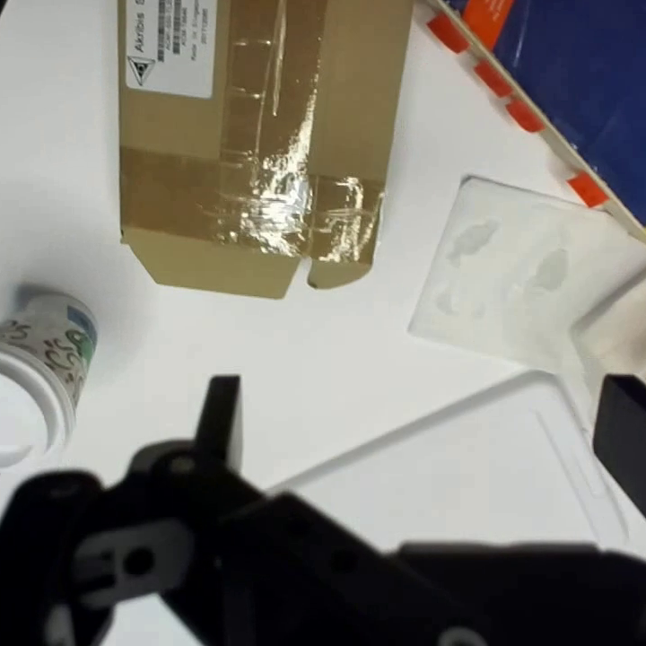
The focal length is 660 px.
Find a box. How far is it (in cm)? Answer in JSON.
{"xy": [261, 135], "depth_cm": 38.2}
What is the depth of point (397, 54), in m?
0.36
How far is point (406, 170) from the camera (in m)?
0.45
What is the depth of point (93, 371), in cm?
52.5
